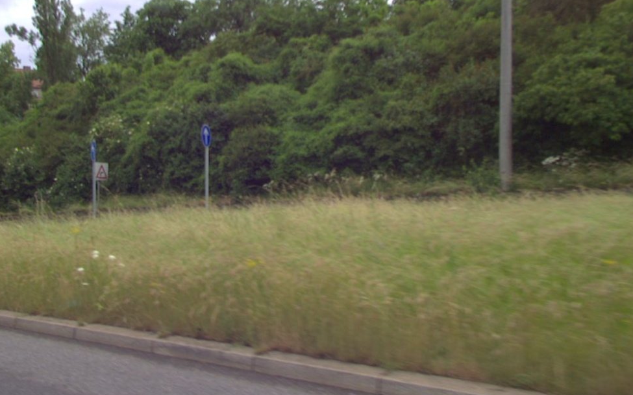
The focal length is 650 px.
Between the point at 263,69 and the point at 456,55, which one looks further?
the point at 263,69

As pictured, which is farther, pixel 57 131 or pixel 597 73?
pixel 57 131

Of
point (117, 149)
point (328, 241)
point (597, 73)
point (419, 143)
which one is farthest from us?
point (117, 149)

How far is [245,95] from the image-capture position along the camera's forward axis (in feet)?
110

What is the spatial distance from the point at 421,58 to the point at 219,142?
9.81 meters

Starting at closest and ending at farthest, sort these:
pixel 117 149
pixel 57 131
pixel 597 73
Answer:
1. pixel 597 73
2. pixel 117 149
3. pixel 57 131

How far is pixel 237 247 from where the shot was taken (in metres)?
7.43

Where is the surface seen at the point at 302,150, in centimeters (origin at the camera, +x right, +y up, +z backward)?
(-64, 188, -2717)

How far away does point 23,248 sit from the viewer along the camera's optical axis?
976cm

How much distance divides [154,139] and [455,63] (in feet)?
48.0

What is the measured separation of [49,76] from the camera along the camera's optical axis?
52.0m

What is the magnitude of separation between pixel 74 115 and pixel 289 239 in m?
38.1

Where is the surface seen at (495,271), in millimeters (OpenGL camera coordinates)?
(1446, -593, -5692)

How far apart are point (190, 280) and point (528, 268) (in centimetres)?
331

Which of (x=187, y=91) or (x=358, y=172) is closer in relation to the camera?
(x=358, y=172)

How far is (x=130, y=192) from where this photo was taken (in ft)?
110

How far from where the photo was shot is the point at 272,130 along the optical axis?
29.4 m

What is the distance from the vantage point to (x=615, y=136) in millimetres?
20414

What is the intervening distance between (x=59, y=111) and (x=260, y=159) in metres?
23.3

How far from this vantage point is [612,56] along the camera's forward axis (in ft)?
72.7

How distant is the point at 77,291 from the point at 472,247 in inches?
181

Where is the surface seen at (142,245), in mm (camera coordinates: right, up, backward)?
(-2233, -602, -8085)

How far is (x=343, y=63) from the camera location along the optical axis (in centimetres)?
2918
